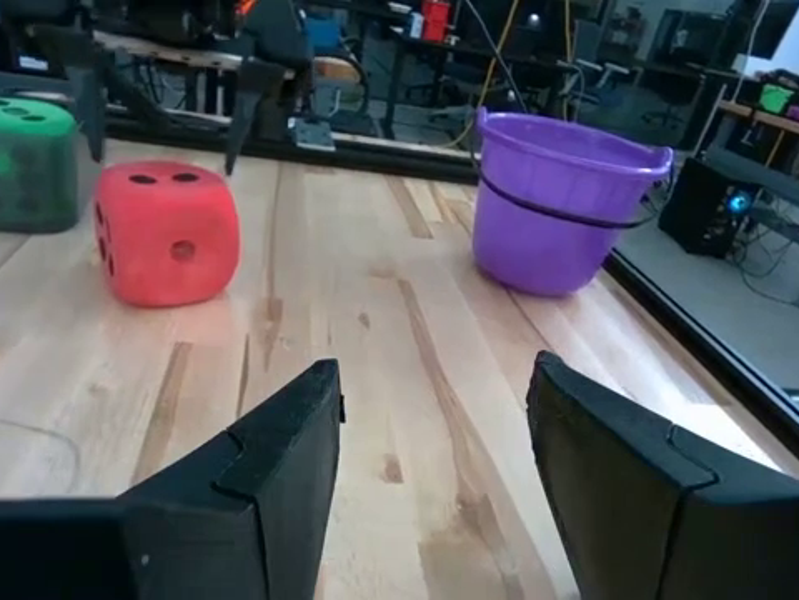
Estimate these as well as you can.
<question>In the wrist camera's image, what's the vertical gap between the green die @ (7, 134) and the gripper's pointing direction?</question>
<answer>up: 1.1 inches</answer>
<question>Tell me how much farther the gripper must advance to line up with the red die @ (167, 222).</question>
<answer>around 9.5 inches</answer>
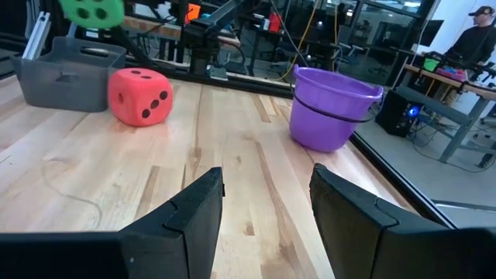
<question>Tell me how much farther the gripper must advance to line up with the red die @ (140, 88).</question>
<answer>around 12.1 inches</answer>
